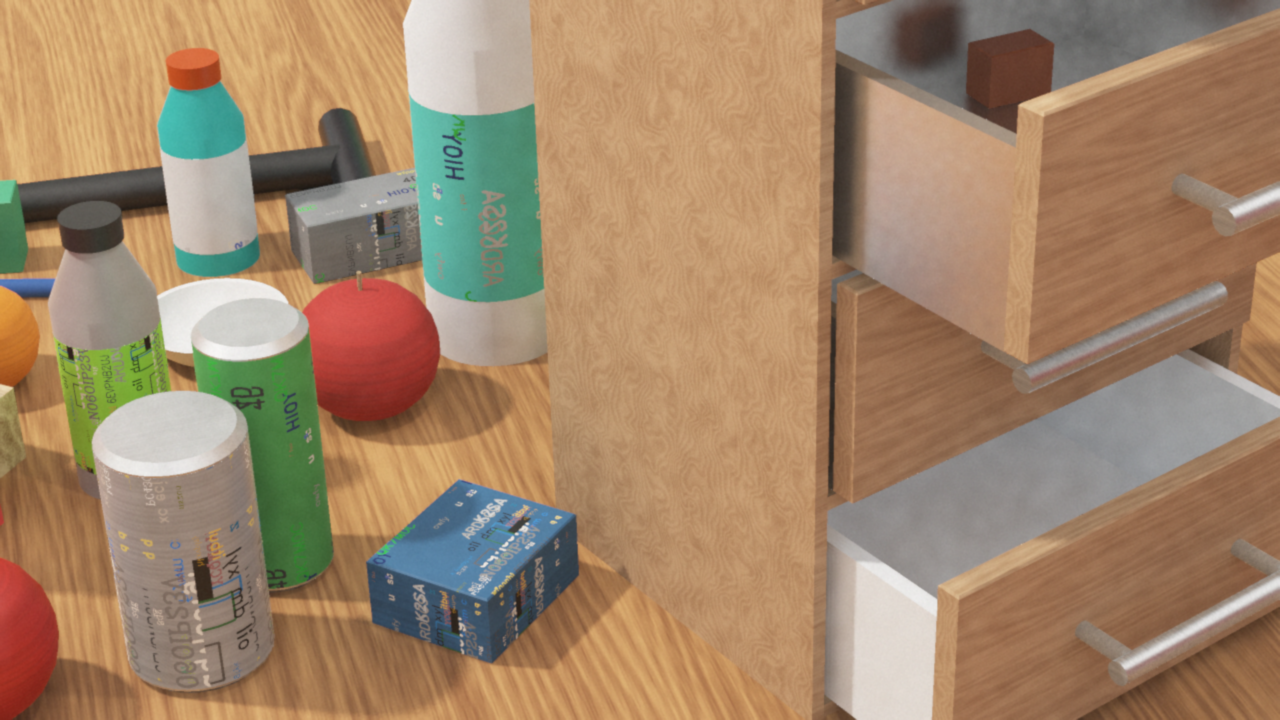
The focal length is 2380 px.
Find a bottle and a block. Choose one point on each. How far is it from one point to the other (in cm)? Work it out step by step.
Bottle: pixel (102, 327), depth ≈ 114.3 cm
Block: pixel (1009, 68), depth ≈ 102.6 cm
Difference in the image plane ≈ 43.1 cm
Depth difference = 114.3 - 102.6 = 11.7 cm
Total distance = √(difference in the image plane² + depth difference²) = √(43.1² + 11.7²) = 44.7 cm
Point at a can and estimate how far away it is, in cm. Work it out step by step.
Location: (281, 426)
Edge pixels: (245, 299), (285, 590)
Apparent size = √((285 - 245)² + (590 - 299)²) = 294 px
Real size ≈ 13.9 cm
Distance from the camera = focal length · real size / apparent size = 2380 · 13.9 / 294 = 112.5 cm
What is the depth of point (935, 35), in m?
1.04
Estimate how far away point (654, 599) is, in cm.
110.9
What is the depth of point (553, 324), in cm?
110.3
